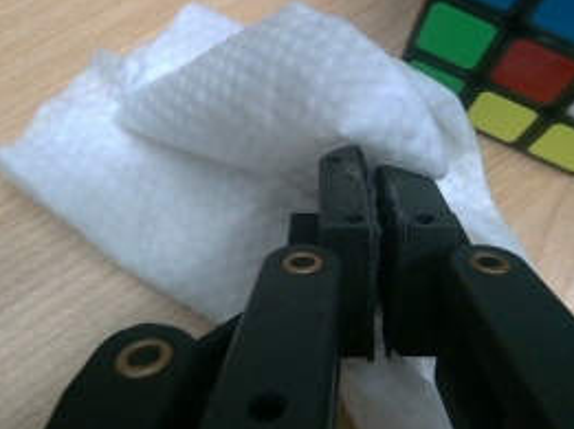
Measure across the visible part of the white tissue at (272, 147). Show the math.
True size ≈ 9.4 cm
Edge pixels: (39, 201), (459, 105)
Apparent size = √((459 − 39)² + (201 − 105)²) = 431 px
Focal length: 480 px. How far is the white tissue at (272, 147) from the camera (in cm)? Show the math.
Depth = focal length × true size ÷ apparent size = 480 × 9.4 ÷ 431 = 10.5 cm
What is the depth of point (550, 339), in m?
0.053
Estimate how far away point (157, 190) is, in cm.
11.0
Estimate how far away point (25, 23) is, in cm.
12.5
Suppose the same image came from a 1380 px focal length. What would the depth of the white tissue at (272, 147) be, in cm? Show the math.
Depth = focal length × true size ÷ apparent size = 1380 × 9.4 ÷ 431 = 30.1 cm
